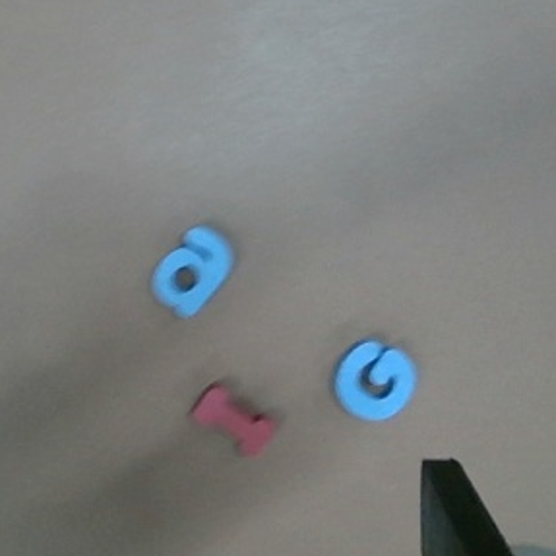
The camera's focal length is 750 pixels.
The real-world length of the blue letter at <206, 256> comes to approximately 3.5 centimetres.
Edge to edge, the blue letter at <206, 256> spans 2.4 centimetres.
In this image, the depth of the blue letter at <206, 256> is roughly 29.9 centimetres.
